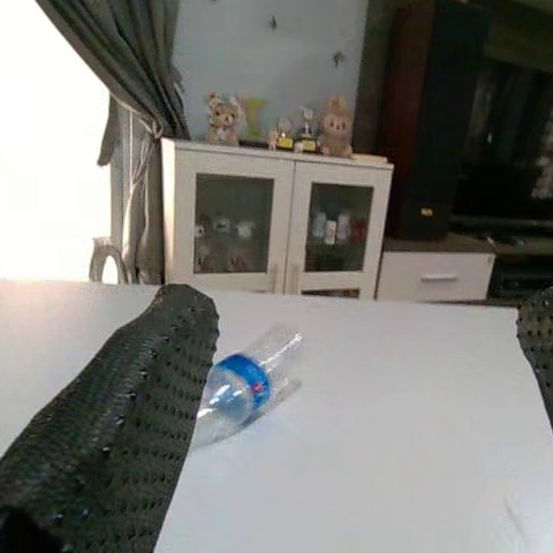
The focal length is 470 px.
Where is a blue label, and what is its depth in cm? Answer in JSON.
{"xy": [237, 363], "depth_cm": 37.4}
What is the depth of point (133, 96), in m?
1.28
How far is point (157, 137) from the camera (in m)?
1.35
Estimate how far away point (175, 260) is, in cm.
124.6
